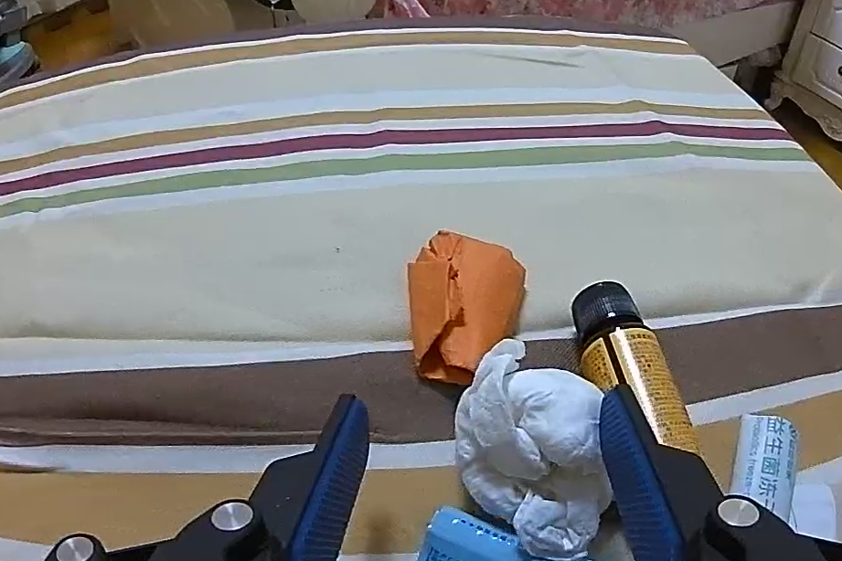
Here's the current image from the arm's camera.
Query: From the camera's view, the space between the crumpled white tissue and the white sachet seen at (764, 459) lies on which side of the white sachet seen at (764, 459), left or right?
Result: left
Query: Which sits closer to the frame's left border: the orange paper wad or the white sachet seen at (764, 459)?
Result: the orange paper wad
